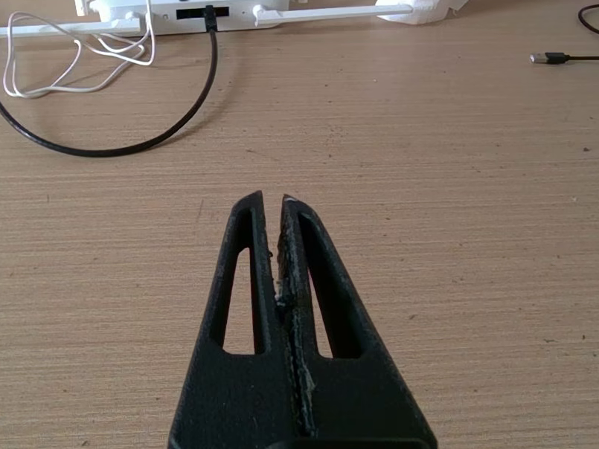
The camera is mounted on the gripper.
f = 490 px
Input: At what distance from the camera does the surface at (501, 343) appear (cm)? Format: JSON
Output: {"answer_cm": 30.2}
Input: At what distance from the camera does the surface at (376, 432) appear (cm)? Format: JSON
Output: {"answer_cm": 7.2}
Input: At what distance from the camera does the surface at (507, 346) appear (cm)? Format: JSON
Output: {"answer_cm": 30.1}
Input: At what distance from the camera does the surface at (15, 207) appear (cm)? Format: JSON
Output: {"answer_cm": 32.6}
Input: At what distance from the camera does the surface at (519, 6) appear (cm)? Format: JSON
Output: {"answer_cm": 61.0}
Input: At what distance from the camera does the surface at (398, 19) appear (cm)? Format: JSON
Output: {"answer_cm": 56.0}
